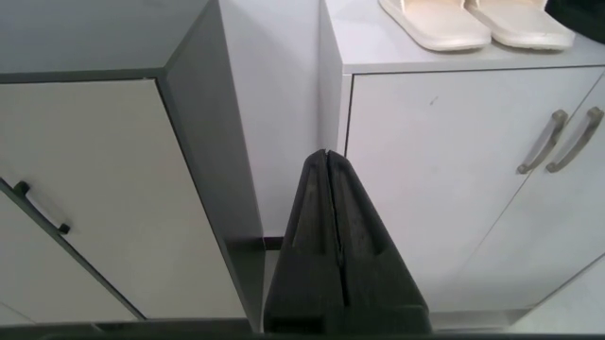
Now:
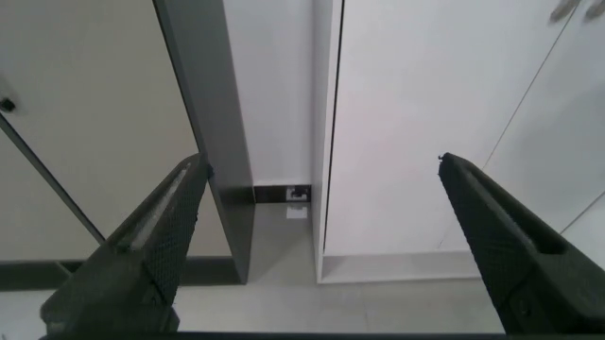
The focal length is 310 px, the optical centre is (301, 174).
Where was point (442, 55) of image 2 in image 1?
[420, 196]
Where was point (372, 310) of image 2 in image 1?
out of view
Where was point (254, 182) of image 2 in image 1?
[264, 233]
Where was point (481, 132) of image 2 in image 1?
[463, 241]
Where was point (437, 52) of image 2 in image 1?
[414, 195]
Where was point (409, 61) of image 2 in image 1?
[391, 201]
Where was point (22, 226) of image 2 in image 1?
[62, 300]
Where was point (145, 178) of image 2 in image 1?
[166, 269]
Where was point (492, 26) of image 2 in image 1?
[462, 178]
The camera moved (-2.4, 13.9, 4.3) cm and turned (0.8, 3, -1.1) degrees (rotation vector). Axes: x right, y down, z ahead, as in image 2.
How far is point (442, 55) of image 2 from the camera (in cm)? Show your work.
Match in image 1: (420, 196)
Lens distortion: small
With the camera's turn undone = (420, 196) rotated by (-0.8, -3, 1.1) degrees = (401, 202)
Parallax in y = 202 - 55 = 147 px
Pixels from centre = 202 - 174 = 28 px
Depth = (focal length × move down - pixels from centre × move ahead) / parallax = (310 × 13.9 - 28 × 4.3) / 147 = (4309 - 120.4) / 147 = 4188.6 / 147 = 28.5 cm
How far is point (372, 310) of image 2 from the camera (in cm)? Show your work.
Match in image 1: out of view, so can't triangulate
Depth by eye ≈ 57.0 cm
